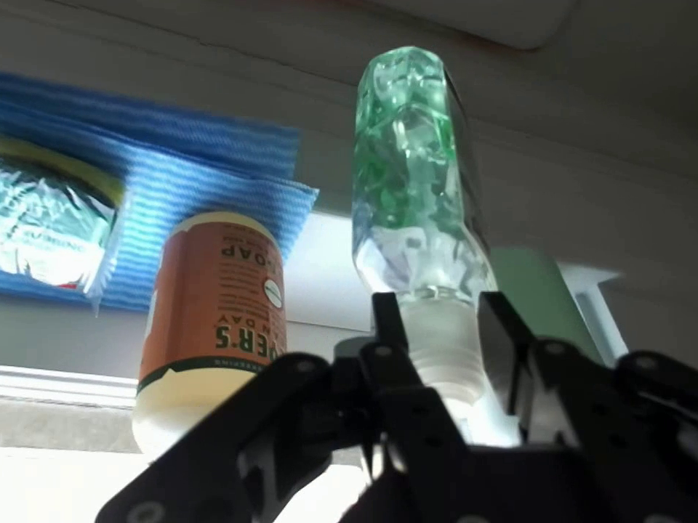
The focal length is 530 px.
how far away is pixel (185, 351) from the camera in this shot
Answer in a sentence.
The distance from the camera to pixel (185, 351) is 8.7 inches.
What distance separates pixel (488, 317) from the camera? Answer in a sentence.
The distance between the camera and pixel (488, 317) comes out to 6.2 inches.
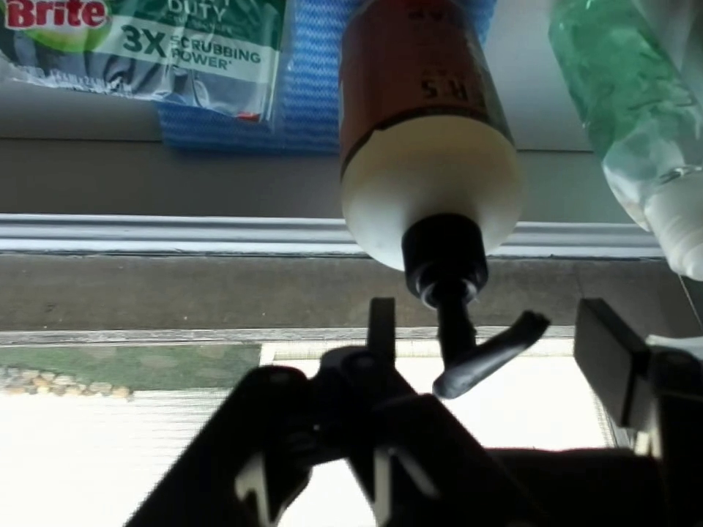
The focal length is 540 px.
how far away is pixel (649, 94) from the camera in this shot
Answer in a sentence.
The distance from the camera to pixel (649, 94) is 7.7 inches.
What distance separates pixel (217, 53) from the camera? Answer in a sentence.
The distance between the camera and pixel (217, 53) comes out to 9.5 inches.
